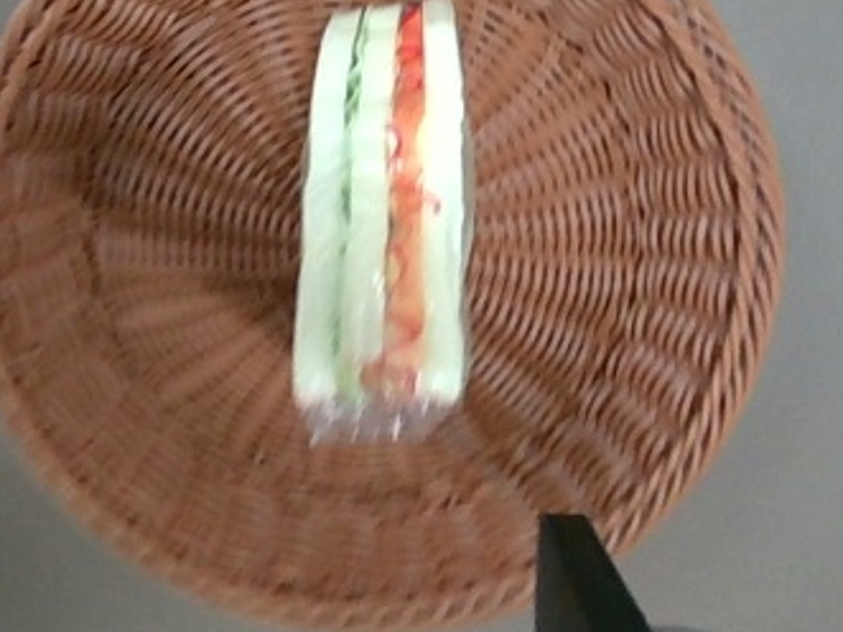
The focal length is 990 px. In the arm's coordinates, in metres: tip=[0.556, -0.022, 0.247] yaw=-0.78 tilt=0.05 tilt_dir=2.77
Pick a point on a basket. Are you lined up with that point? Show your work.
Basket: at (92, 352)
Going straight down, the gripper lands at: (303, 312)
Error right in the image ≈ -0.090 m
Error up in the image ≈ -0.045 m
Image right, in the arm's axes = (cos(yaw), sin(yaw)) = (cos(-0.78), sin(-0.78)) = (0.711, -0.703)
Image up, in the arm's axes = (-sin(yaw), cos(yaw)) = (0.703, 0.711)
Move = error right · image right + error up · image up = -0.090 · (0.711, -0.703) + (-0.045) · (0.703, 0.711) = (-0.096, 0.031) m
Target = tip + move = (0.556, -0.022) + (-0.096, 0.031) = (0.460, 0.009) m
Length of the move = √((-0.096)² + 0.031²) = 0.101 m
Lined up (within 0.02 m)? 0.101 ≥ 0.02, so no
